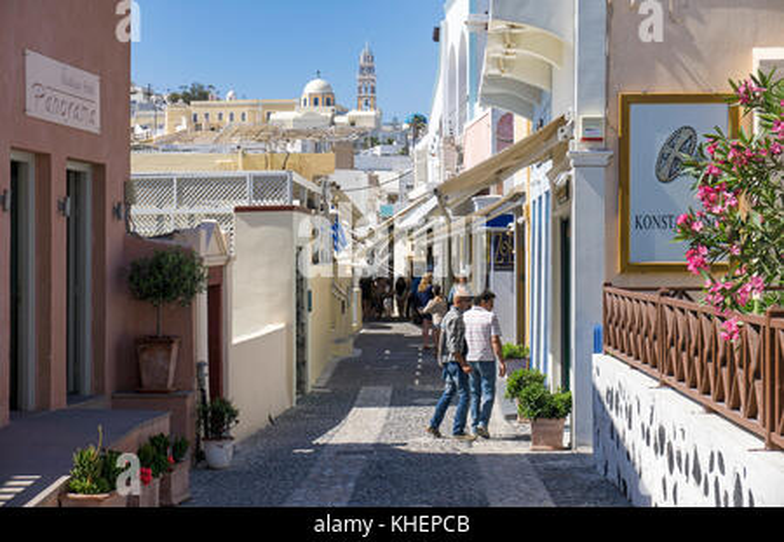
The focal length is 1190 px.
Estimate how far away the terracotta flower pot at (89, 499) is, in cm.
697.3
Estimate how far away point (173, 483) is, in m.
9.547
